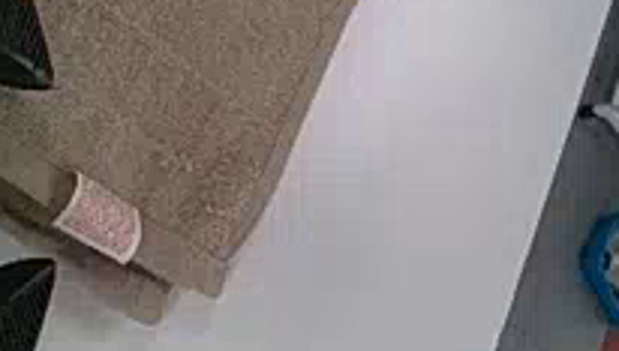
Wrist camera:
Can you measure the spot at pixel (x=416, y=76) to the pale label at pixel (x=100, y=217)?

17.9 cm

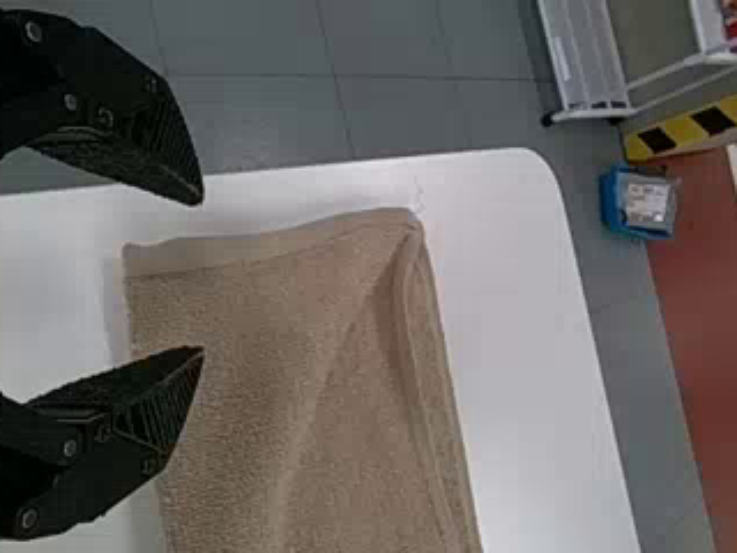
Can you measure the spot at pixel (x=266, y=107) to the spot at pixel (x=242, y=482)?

106.4 cm

